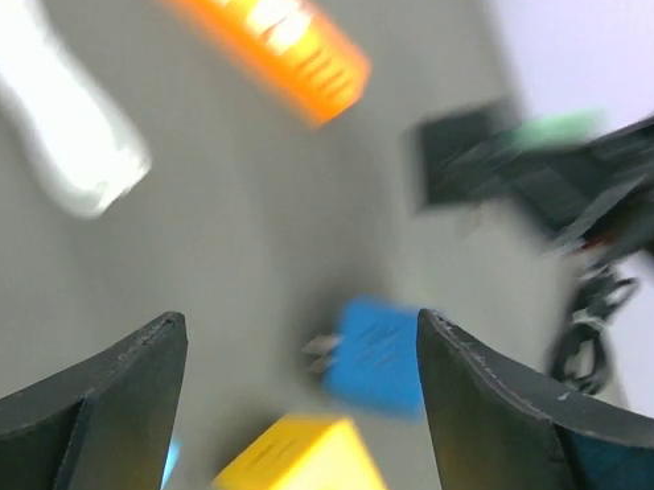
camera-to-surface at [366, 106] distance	454 mm
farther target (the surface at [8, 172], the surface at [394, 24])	The surface at [394, 24]
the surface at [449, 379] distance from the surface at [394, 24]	464 mm
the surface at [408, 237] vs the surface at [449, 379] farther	The surface at [408, 237]
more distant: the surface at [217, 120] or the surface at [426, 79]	The surface at [426, 79]
